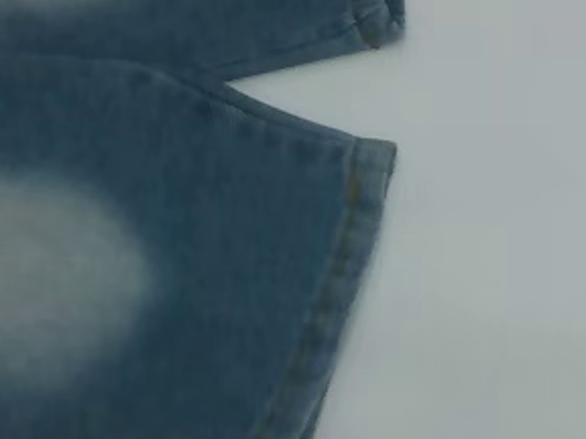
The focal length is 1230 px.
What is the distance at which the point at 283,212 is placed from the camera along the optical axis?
51.7 centimetres

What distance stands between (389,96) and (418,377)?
144 mm

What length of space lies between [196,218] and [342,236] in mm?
61

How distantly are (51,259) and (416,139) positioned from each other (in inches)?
6.43

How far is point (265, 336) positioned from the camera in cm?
48.1

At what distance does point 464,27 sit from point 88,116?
0.177 meters

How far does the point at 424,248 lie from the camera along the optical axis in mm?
505

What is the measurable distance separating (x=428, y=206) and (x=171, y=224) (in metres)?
0.107

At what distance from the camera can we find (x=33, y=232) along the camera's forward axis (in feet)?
1.693

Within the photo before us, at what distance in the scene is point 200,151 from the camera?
1.759 ft

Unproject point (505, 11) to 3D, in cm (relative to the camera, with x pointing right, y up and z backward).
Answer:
(9.9, 9.7, -58.1)

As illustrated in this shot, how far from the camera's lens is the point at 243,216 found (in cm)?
51.5

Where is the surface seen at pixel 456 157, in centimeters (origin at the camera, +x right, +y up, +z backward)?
(7.0, 2.7, -53.3)

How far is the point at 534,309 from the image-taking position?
1.588 ft

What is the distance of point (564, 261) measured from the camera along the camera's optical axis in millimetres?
496

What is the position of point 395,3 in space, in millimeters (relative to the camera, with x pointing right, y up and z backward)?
(48, 102, -589)

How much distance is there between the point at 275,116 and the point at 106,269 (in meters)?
0.103

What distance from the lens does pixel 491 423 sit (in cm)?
45.5
